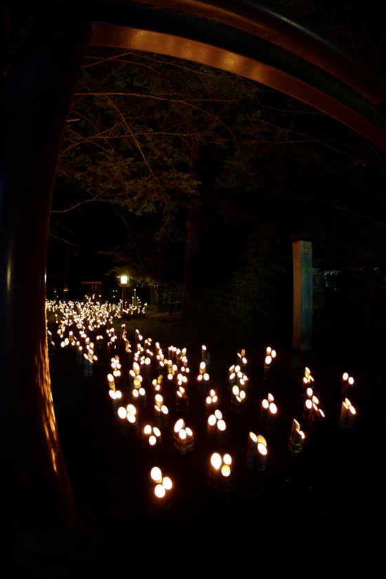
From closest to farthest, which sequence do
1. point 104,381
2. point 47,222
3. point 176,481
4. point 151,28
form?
point 47,222 < point 151,28 < point 176,481 < point 104,381

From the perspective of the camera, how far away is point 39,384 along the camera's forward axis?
2.28 metres

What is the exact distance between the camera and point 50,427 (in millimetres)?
2346

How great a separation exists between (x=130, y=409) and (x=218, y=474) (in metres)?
1.66

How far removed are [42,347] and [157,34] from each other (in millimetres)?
2824

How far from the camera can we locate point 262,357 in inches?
374

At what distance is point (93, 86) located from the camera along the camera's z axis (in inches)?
232

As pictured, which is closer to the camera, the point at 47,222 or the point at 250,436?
the point at 47,222

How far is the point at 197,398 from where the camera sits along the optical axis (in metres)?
6.11

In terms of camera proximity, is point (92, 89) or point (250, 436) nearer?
point (250, 436)

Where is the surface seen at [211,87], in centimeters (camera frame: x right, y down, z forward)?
(34, -364, 625)

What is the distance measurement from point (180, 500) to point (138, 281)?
15.8m

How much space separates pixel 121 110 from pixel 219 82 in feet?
6.93

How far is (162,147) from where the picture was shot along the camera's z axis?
305 inches

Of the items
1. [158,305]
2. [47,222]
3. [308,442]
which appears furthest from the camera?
[158,305]

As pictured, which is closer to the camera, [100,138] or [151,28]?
[151,28]

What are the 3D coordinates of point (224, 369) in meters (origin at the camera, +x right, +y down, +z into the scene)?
(0.78, 2.03, 8.44)

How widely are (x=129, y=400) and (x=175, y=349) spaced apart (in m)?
2.61

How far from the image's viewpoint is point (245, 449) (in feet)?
14.1

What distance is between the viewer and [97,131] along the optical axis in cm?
722

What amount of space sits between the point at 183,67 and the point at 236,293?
7256mm

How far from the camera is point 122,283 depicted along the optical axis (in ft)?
58.8

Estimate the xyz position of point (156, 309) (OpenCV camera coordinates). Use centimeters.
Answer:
(-222, 126, 2035)
